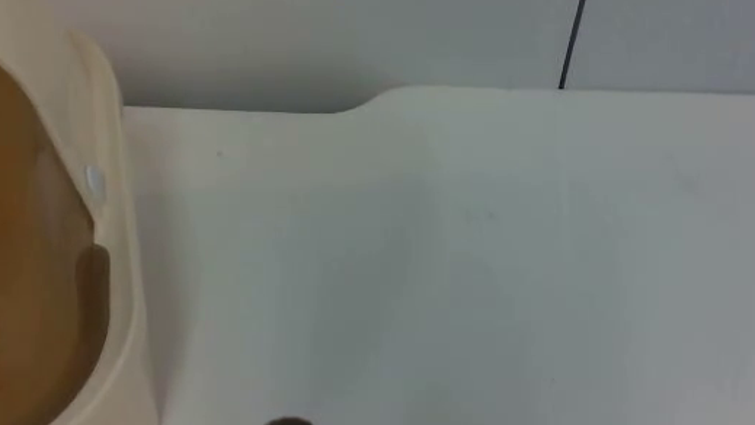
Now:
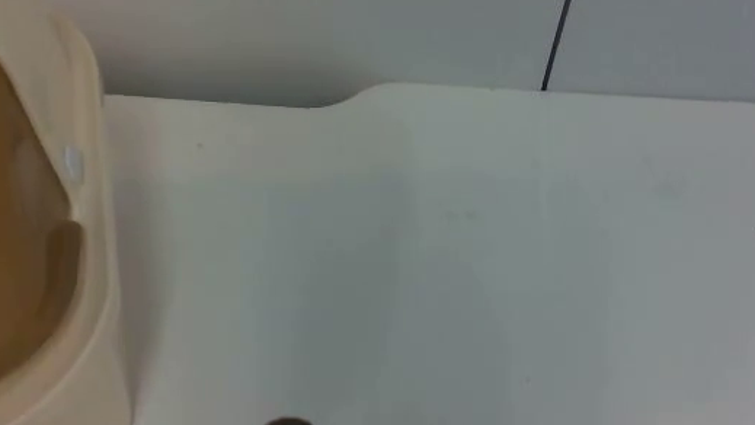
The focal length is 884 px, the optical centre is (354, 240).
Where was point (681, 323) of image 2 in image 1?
[705, 321]
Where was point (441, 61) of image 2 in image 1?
[456, 63]
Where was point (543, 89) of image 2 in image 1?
[560, 87]
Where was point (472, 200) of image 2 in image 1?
[491, 201]
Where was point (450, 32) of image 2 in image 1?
[464, 34]
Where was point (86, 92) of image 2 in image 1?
[105, 110]
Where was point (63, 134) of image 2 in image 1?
[84, 154]
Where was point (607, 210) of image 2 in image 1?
[627, 208]
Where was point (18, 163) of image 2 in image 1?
[41, 186]
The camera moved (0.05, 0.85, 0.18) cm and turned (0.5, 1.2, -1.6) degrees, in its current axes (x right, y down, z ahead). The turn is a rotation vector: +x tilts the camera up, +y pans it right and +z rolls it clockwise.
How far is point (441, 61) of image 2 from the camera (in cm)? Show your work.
Same point in image 1: (456, 63)
Lens distortion: small
Corrected for the turn = (456, 63) rotated by (-0.5, -1.2, 1.6) degrees = (442, 74)
Disparity in y = 74 - 61 = 13 px
Pixels from centre = 74 - 240 = -166 px
Depth = (focal length × move down - pixels from centre × move ahead) / disparity = (884 × 0.85 - (-166) × 0.18) / 13 = (751.4 - (-29.88)) / 13 = 781.28 / 13 = 60.1 cm
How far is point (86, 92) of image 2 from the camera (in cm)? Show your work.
Same point in image 1: (105, 110)
Lens distortion: small
Corrected for the turn = (105, 110) rotated by (-0.5, -1.2, 1.6) degrees = (89, 110)
Disparity in y = 110 - 92 = 18 px
Pixels from centre = 110 - 240 = -130 px
Depth = (focal length × move down - pixels from centre × move ahead) / disparity = (884 × 0.85 - (-130) × 0.18) / 18 = (751.4 - (-23.4)) / 18 = 774.8 / 18 = 43.0 cm
